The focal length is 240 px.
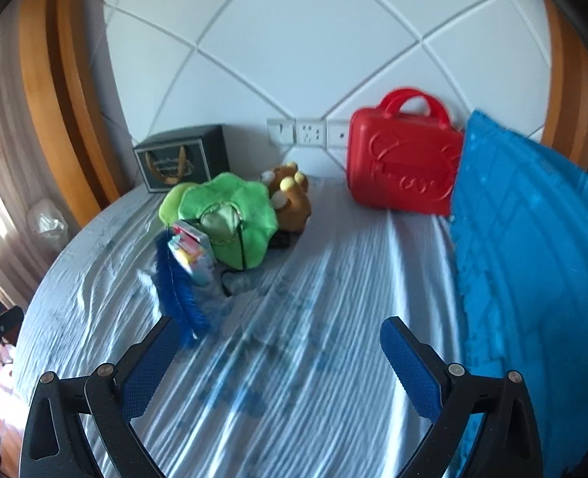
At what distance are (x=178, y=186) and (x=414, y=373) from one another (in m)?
0.578

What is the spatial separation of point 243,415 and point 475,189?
473mm

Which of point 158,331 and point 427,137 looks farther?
point 427,137

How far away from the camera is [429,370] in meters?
0.065

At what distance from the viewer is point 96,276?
1.472ft

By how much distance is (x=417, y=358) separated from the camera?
73 millimetres

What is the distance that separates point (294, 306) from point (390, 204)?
0.336 metres

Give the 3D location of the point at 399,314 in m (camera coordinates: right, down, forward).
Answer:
(0.178, 0.124, 0.364)

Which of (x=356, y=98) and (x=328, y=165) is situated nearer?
(x=356, y=98)

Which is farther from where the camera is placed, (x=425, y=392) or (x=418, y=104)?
(x=418, y=104)

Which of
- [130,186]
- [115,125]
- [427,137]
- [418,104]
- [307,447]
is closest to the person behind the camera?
[307,447]

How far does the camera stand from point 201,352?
32.9 cm

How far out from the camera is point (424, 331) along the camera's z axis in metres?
0.334

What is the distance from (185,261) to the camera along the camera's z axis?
399mm

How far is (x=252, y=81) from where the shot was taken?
55.0 cm

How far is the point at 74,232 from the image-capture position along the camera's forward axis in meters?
1.037

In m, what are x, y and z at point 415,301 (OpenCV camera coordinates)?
(0.216, 0.108, 0.380)

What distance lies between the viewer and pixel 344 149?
0.639 m

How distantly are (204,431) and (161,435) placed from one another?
0.235 ft

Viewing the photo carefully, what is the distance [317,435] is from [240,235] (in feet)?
1.184

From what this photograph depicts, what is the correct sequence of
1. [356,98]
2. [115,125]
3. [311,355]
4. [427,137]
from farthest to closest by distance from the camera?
[115,125] → [356,98] → [427,137] → [311,355]

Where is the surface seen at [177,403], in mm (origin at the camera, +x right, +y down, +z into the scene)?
(-167, 241, 263)

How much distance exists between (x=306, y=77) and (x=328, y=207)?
350 mm
